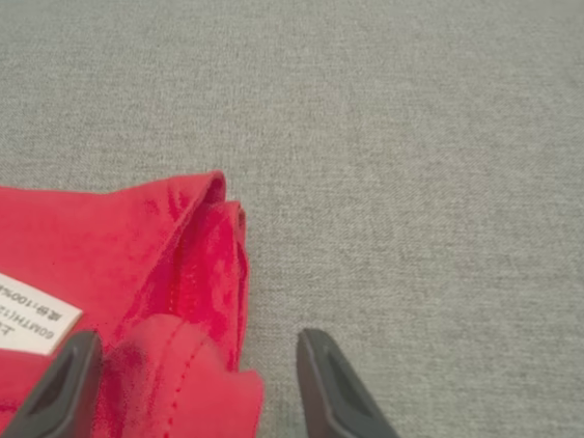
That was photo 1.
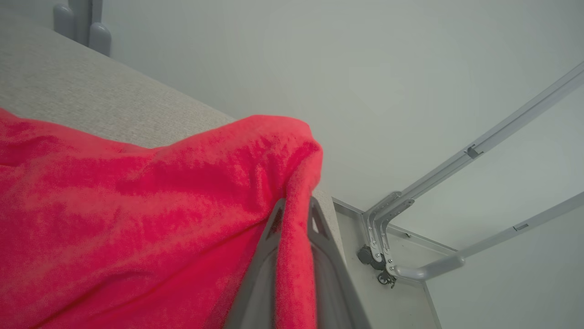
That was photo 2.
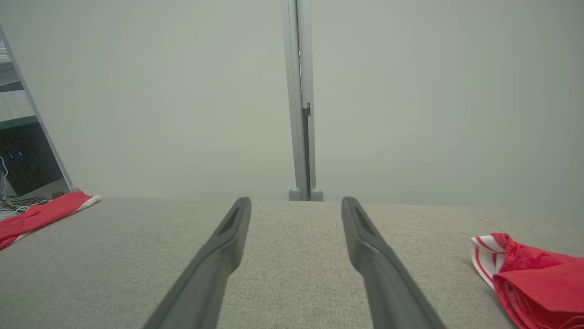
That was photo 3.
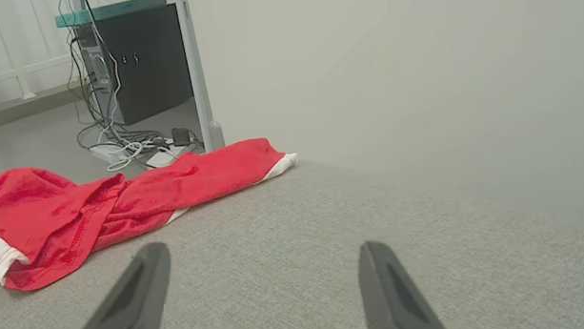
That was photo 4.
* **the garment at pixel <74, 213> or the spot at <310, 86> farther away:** the spot at <310, 86>
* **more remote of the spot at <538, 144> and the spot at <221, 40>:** the spot at <221, 40>
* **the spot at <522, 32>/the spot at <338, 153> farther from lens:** the spot at <338, 153>
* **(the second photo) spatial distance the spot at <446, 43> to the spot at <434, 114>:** 0.172 m
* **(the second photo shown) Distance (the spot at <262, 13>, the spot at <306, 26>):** 0.092 m
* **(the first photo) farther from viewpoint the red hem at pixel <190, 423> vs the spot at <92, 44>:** the spot at <92, 44>
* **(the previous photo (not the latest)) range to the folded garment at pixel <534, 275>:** 0.173 m
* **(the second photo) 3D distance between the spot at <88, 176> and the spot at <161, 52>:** 0.502 m
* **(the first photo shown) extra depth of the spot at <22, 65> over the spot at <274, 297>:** 0.070 m
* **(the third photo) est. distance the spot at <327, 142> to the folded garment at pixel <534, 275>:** 0.524 m
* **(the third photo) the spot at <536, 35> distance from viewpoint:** 0.452 m
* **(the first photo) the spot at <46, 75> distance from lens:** 0.210 m
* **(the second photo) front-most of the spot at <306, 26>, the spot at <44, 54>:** the spot at <44, 54>
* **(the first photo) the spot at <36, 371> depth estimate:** 0.099 m
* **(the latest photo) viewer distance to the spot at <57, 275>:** 0.327 m
